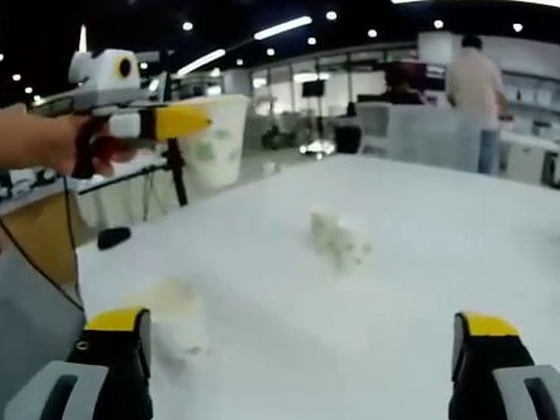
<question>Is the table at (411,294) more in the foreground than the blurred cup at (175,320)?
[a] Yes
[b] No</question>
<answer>b</answer>
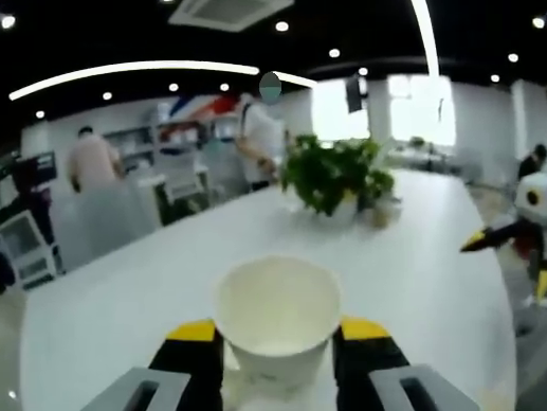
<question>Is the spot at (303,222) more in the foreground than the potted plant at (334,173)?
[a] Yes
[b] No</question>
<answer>b</answer>
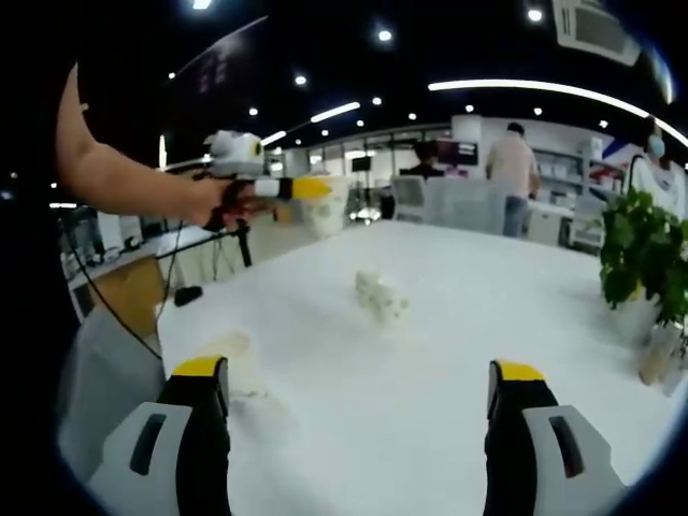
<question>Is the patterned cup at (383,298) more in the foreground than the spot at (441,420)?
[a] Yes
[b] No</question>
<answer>b</answer>
